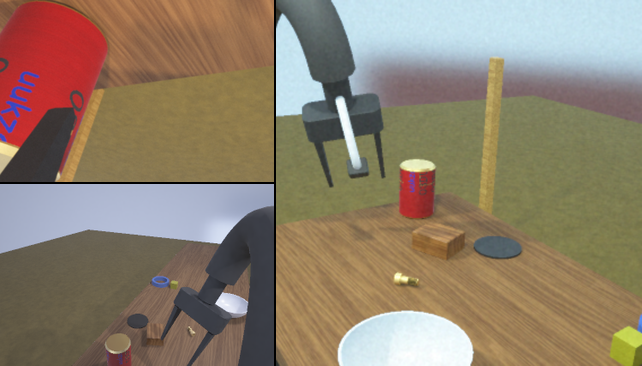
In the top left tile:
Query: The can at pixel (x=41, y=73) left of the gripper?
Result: Yes.
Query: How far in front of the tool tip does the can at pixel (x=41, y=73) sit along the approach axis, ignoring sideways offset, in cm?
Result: It's 8.6 centimetres.
